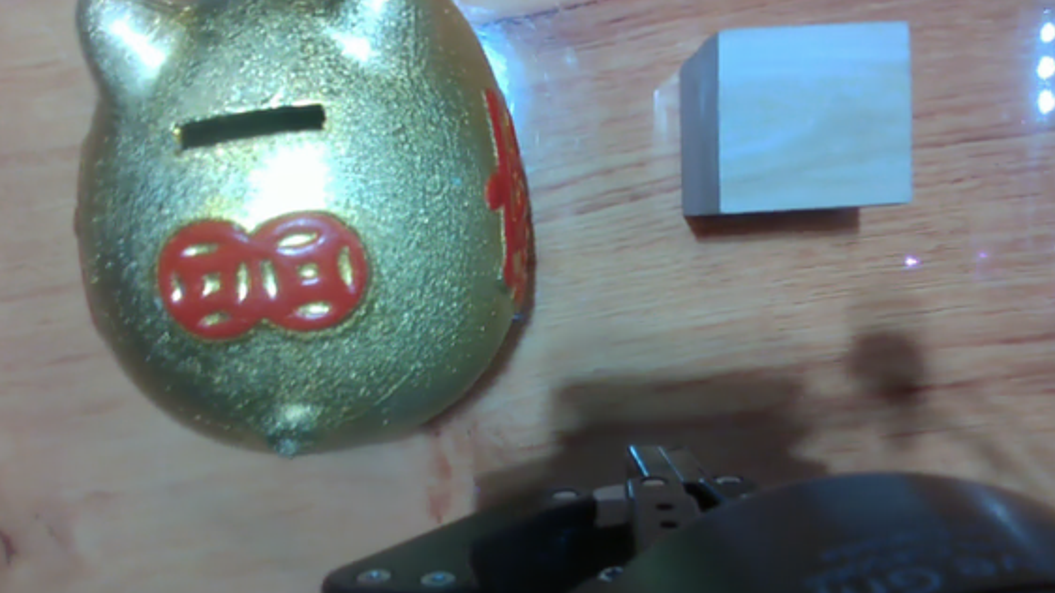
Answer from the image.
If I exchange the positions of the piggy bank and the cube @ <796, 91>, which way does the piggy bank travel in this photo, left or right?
right
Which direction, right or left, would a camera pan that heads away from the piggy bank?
right
